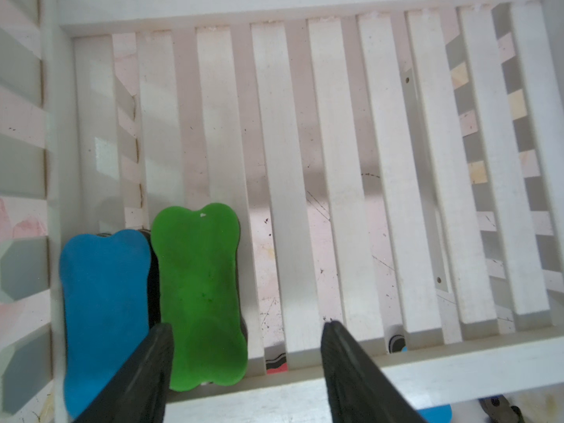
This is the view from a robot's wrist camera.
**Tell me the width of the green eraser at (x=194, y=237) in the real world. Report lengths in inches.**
about 1.3 inches

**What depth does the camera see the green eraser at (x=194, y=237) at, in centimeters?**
about 11.4 centimeters

